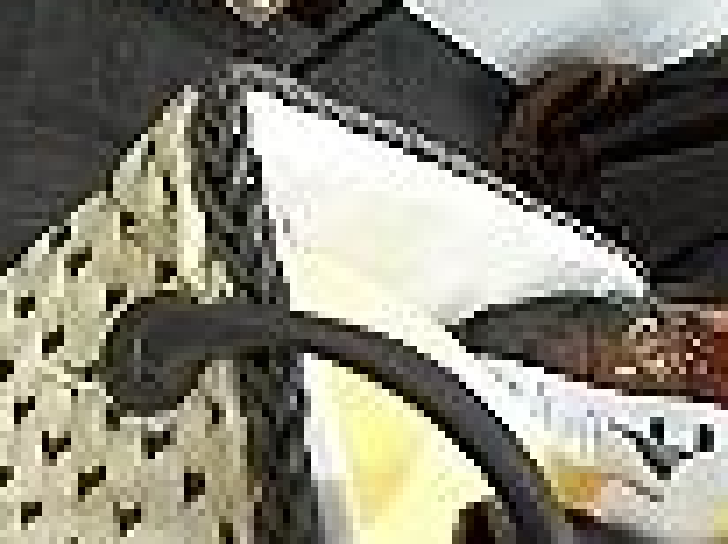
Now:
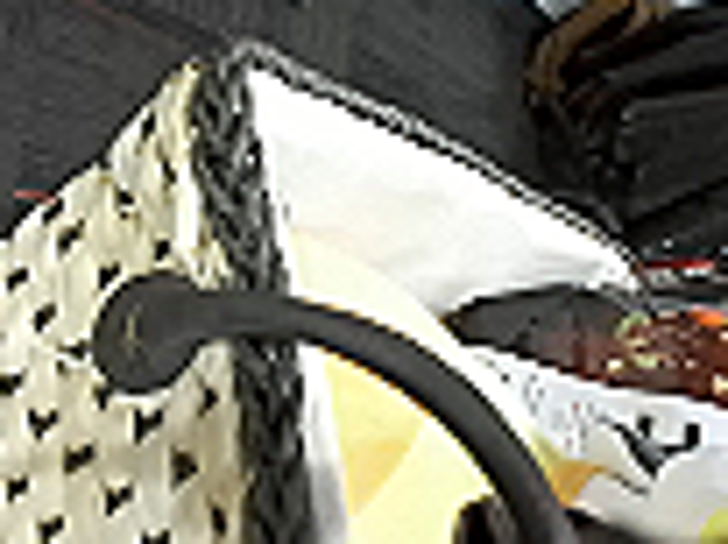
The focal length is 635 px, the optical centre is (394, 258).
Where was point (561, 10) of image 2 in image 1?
[528, 81]
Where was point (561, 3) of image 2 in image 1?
[527, 74]
